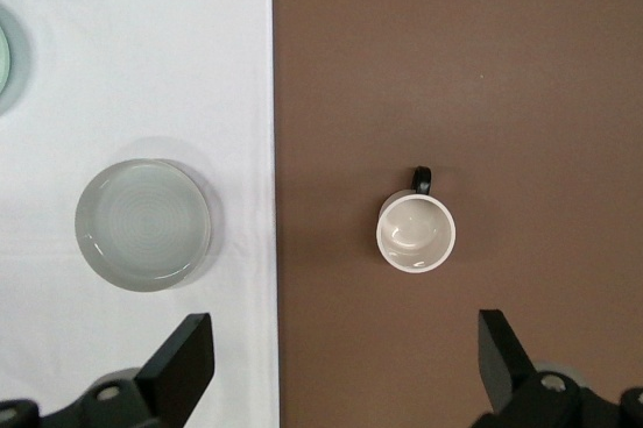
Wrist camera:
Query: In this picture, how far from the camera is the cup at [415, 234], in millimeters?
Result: approx. 621 millimetres
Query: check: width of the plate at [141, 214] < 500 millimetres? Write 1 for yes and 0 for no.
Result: 1
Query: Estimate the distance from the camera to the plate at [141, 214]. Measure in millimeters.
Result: approx. 618 millimetres
